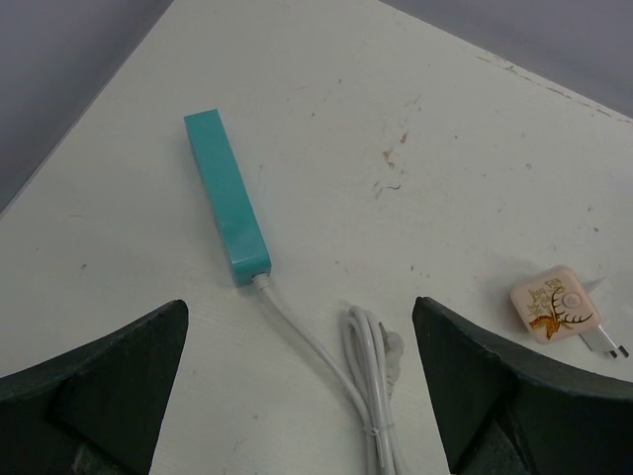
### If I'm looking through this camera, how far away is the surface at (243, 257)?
30.6 centimetres

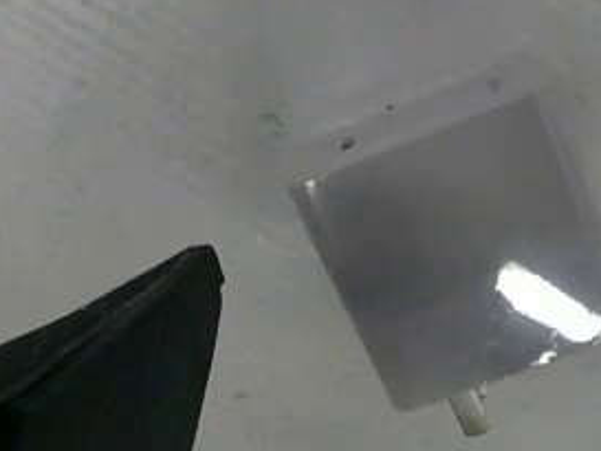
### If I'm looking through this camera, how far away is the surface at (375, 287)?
17.1 centimetres

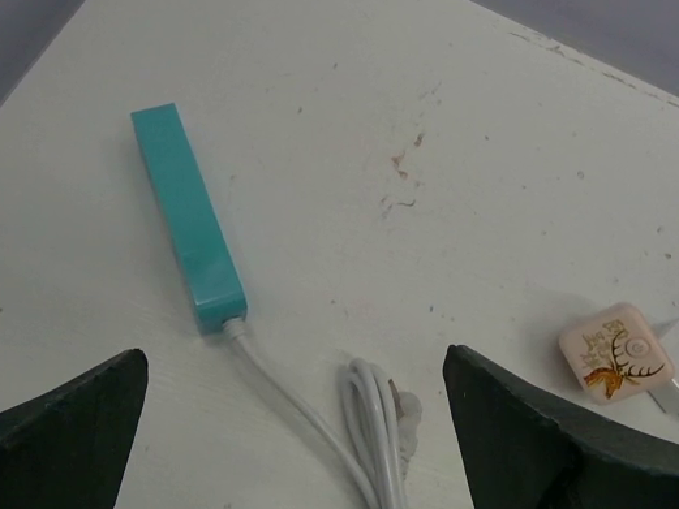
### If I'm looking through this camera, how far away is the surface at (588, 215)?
46.7 centimetres

